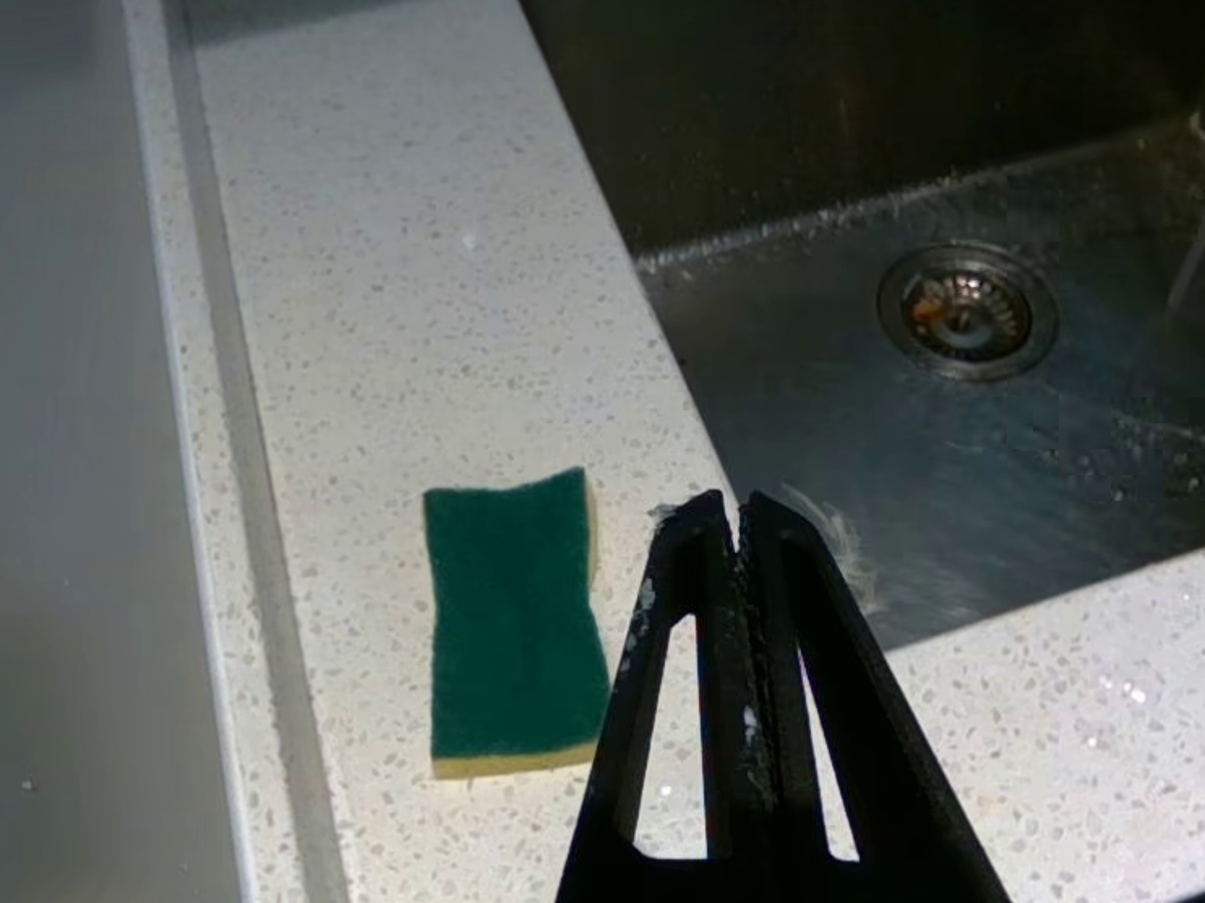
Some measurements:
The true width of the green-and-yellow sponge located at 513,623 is 5.3 cm.
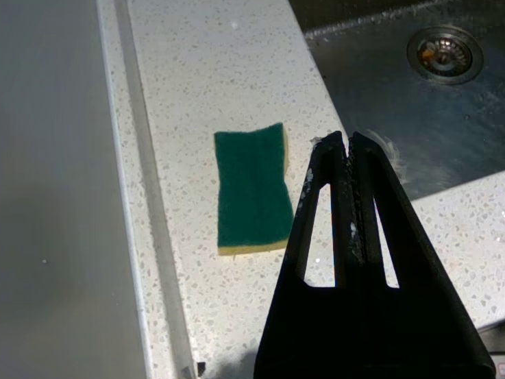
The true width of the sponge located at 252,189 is 5.3 cm.
